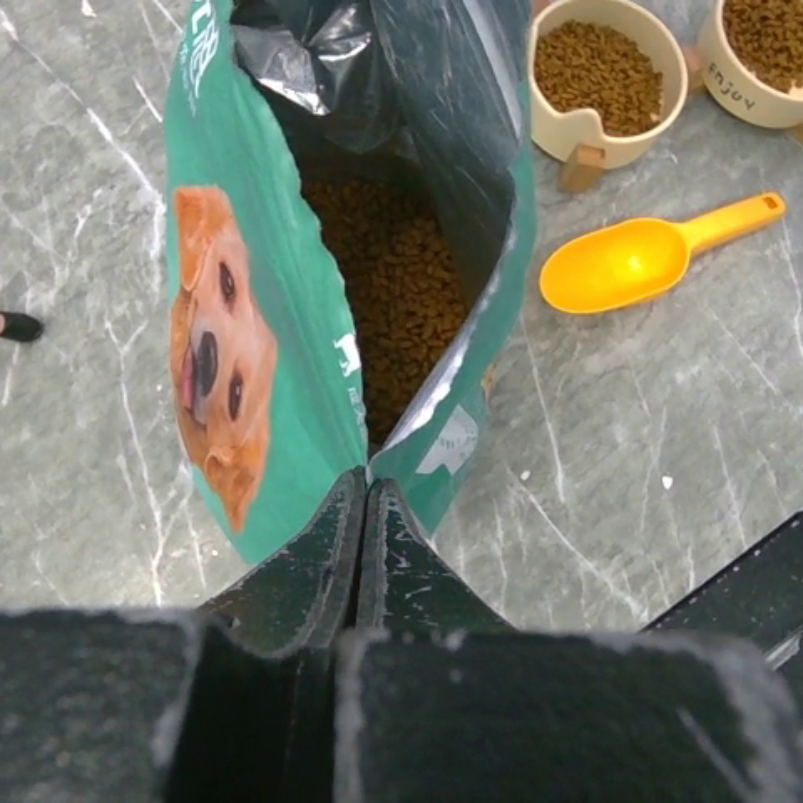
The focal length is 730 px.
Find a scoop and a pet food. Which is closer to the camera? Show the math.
Scoop: at (619, 266), depth ~ 50.9 cm
Pet food: at (767, 34), depth ~ 57.7 cm
Compare the depths: 50.9 < 57.7
Closer to the camera: scoop
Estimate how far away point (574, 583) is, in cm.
50.5
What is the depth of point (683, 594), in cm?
51.2
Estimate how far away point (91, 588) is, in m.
0.467
